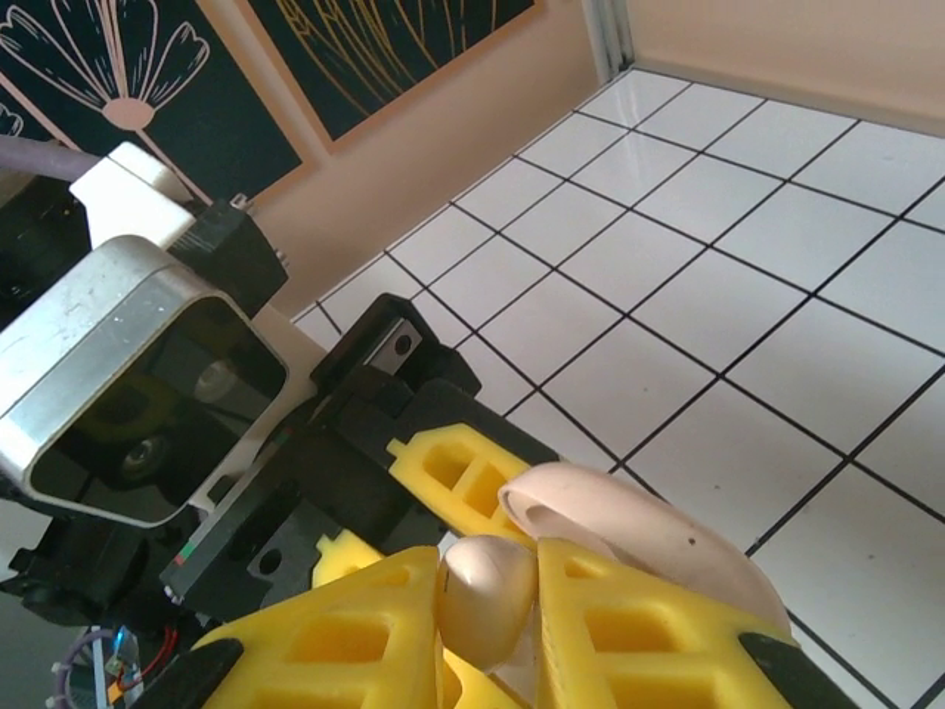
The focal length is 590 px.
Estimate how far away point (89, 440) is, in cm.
8.9
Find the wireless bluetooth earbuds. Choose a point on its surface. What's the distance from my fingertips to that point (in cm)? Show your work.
Where the fingertips would meet: pixel (485, 575), depth ≈ 9.3 cm
Wireless bluetooth earbuds: pixel (486, 591), depth ≈ 7.8 cm
Ahead = object depth - fingertip depth = 7.8 - 9.3 = -1.5 cm
Right of the fingertips ≈ 0.0 cm
Down from the fingertips ≈ -0.3 cm
Total distance = √(ahead² + right² + down²) = √((-1.5)² + 0.0² + (-0.3)²) = 1.5 cm
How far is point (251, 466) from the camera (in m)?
0.14
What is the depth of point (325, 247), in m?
0.73
